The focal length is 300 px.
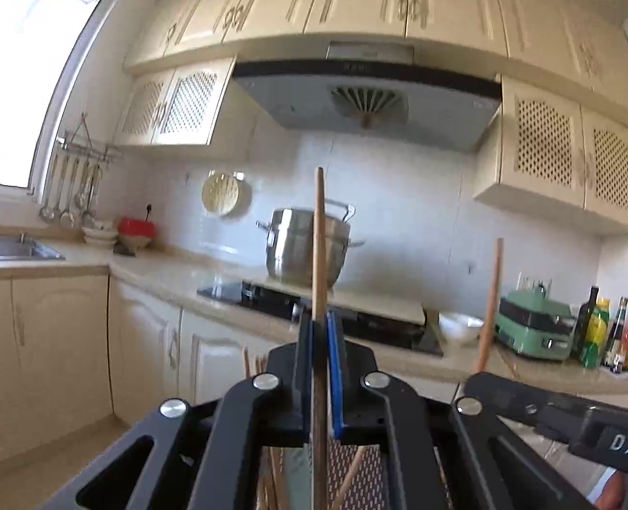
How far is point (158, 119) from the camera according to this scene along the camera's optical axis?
121.5 cm

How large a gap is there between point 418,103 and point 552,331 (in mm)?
832

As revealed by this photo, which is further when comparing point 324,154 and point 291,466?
point 324,154

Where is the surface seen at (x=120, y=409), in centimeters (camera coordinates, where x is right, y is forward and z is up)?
(-85.0, 98.1, -68.9)

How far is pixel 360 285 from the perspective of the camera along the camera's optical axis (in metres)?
1.26

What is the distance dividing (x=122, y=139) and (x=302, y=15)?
111.7 centimetres

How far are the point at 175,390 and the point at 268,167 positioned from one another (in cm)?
105.7

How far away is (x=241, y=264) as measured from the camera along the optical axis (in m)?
1.41

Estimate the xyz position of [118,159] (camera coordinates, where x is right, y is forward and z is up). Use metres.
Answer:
(-1.124, 1.382, 0.541)

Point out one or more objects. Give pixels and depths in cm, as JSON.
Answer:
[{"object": "upright chopstick", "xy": [319, 233], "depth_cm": 14.7}]

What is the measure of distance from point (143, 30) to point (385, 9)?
4.492 feet

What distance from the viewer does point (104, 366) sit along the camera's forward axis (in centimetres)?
95.0

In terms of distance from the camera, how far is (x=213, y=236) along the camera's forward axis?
58.02 inches

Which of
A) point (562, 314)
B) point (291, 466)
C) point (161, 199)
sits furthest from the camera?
point (161, 199)

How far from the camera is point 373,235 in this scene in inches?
49.06

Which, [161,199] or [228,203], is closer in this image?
[228,203]

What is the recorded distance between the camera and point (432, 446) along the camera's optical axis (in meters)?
0.05

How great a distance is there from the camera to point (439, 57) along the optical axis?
831 mm
